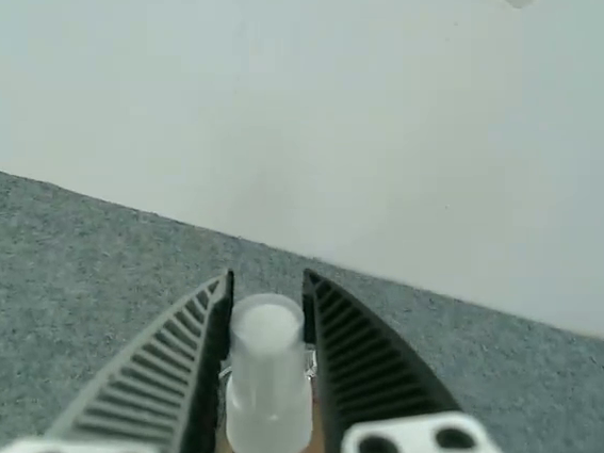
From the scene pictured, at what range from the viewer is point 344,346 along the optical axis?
0.101 meters

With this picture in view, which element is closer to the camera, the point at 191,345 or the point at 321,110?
the point at 191,345

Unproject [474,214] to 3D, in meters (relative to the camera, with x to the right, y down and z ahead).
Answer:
(0.198, -0.013, 0.554)

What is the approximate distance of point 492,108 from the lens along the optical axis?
1.508ft

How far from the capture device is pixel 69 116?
510 mm

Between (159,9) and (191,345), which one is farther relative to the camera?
(159,9)

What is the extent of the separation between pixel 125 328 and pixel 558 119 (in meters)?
0.460

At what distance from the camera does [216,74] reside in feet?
1.502

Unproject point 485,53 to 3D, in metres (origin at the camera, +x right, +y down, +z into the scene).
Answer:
(0.162, -0.153, 0.429)

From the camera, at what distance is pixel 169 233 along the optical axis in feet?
1.859

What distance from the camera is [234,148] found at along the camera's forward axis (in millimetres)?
518

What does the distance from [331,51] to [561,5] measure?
0.195 metres

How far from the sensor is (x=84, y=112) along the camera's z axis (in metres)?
0.503

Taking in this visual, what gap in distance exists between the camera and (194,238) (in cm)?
57.6

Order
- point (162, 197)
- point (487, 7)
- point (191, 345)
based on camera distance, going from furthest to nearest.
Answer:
point (162, 197) > point (487, 7) > point (191, 345)

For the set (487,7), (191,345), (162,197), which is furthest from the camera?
(162,197)

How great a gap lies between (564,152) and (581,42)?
0.367 feet

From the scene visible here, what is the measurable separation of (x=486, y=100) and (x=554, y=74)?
6.0cm

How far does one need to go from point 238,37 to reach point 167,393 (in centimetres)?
39.9

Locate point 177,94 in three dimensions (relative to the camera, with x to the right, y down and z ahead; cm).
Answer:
(-12.3, -13.0, 47.5)

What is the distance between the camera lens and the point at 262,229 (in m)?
0.606

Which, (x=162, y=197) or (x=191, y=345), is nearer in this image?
(x=191, y=345)

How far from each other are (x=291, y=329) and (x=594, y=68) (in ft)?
1.431
